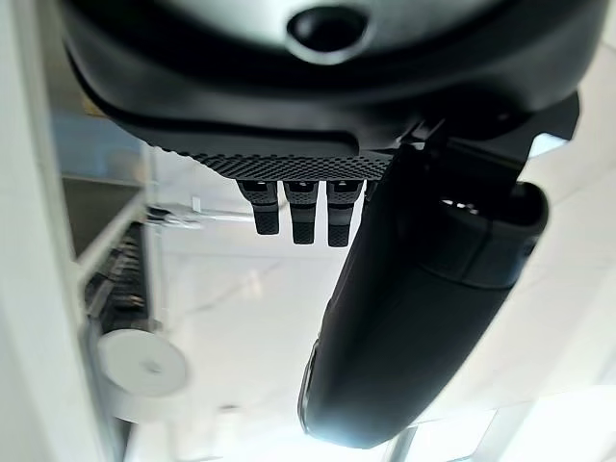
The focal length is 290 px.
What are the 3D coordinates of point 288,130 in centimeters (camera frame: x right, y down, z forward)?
(-0.7, -2.3, 6.0)

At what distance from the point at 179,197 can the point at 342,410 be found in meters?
0.718

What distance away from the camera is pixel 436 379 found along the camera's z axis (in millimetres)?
71

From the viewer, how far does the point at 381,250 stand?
6.1cm

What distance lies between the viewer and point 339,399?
0.267 ft

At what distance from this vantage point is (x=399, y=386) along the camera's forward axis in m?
0.074

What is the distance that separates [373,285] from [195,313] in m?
0.857

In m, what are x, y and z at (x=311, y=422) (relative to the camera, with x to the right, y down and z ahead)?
(-0.003, 0.054, 0.090)

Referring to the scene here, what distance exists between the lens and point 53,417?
235 mm

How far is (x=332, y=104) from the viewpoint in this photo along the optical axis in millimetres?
53

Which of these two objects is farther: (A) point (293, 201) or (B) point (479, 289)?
(A) point (293, 201)

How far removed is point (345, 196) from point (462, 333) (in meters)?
0.107

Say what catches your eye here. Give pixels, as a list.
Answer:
- plate (145,367)

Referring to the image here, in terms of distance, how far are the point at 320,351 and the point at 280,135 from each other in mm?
57

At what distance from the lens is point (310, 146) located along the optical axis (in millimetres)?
66

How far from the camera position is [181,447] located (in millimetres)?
997

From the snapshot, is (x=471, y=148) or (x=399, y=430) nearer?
(x=471, y=148)

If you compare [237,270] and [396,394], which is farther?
[237,270]
